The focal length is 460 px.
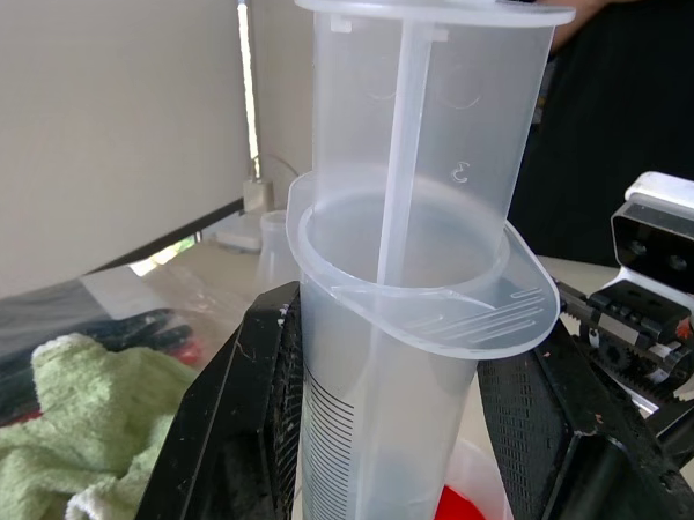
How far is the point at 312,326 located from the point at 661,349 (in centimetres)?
19.0

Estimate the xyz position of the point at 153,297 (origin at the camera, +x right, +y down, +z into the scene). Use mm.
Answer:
(-209, 41, 488)

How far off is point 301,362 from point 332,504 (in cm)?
3.5

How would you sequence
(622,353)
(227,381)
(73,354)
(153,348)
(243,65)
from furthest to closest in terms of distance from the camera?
(243,65) → (153,348) → (73,354) → (622,353) → (227,381)

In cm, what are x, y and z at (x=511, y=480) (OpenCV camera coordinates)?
(2.8, 3.7, 7.7)

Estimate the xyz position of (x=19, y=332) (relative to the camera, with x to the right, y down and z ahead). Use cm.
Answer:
(-30.7, 6.8, 42.0)

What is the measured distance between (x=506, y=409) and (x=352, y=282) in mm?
35

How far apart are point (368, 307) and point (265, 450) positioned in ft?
0.082

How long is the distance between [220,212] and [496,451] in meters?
1.103

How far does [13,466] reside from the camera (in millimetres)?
323

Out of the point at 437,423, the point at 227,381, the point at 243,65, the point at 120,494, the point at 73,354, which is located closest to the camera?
the point at 227,381

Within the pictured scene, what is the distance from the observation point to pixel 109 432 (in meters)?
0.346

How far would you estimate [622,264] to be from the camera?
22.2 cm

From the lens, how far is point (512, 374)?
0.076 meters

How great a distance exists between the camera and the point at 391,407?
0.082 m

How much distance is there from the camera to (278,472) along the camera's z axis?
6.6cm

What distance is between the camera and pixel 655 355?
0.203 metres

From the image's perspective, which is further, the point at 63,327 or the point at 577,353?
the point at 63,327

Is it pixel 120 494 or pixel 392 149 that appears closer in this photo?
pixel 392 149

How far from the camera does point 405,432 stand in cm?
8.6

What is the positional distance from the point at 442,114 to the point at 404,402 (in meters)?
0.049

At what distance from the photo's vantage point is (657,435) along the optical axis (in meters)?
0.168

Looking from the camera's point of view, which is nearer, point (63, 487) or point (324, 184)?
point (324, 184)
